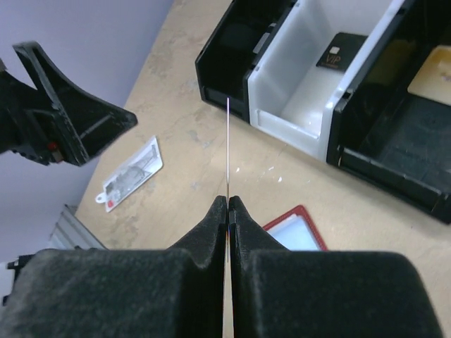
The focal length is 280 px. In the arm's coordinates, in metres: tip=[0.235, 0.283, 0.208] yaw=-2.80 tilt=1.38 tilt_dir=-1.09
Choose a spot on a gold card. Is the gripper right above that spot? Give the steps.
Gold card: pixel (431, 84)
Going straight down, the gripper lands at: (335, 250)
Offset right in the image ≈ 0.128 m
Offset up in the image ≈ 0.154 m
Image right, in the arm's axes = (cos(yaw), sin(yaw)) = (cos(-2.80), sin(-2.80)) = (-0.942, -0.335)
Image up, in the arm's axes = (-sin(yaw), cos(yaw)) = (0.335, -0.942)
Move = offset right × image right + offset up × image up = 0.128 × (-0.942, -0.335) + 0.154 × (0.335, -0.942) = (-0.069, -0.188) m
Goal = tip + move = (0.235, 0.283) + (-0.069, -0.188) = (0.166, 0.095) m
Length of the move = √((-0.069)² + (-0.188)²) = 0.200 m
Lined up (within 0.02 m)? 0.200 ≥ 0.02, so no
